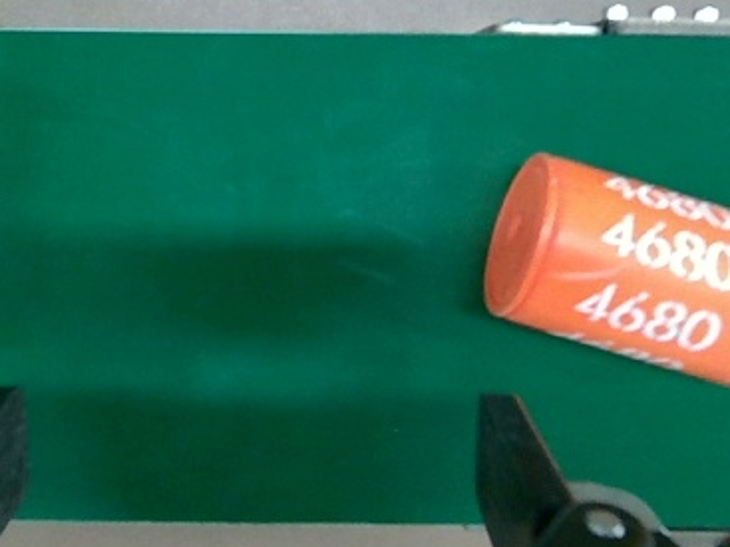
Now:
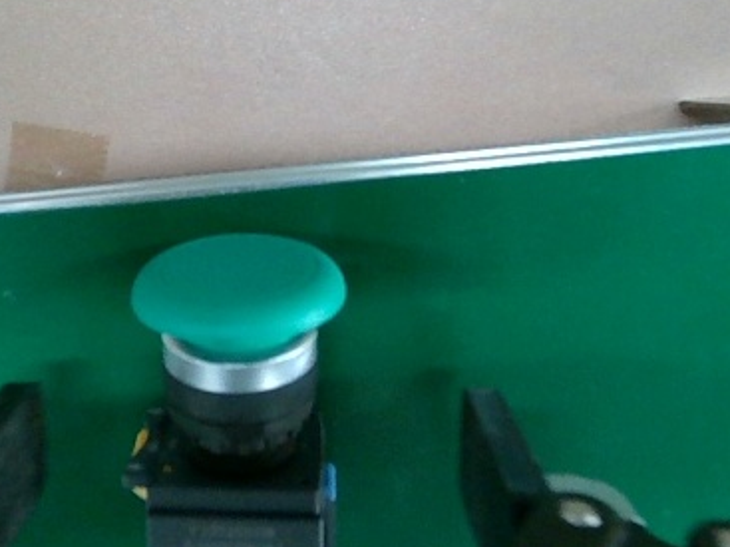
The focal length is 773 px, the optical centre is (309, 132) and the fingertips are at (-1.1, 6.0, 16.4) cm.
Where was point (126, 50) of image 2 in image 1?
out of view
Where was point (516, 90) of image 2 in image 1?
[308, 16]
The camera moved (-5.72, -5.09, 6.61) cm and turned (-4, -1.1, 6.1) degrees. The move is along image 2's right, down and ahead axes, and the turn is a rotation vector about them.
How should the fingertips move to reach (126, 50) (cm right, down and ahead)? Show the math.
In image 1: out of view, so can't triangulate
Depth: about 22.8 cm
Right of the camera = (x - centre x) * depth / focal length = (126 - 309) * 22.8 / 773 = -5.4 cm
Down from the camera = (y - centre y) * depth / focal length = (50 - 132) * 22.8 / 773 = -2.4 cm
From the fingertips = (right, down, depth) - fingertips = (-5.4, -2.4, 22.8) - (-1.1, 6.0, 16.4) = (-4.3, -8.4, 6.4) cm
Would closing now pinch that exact spot? no
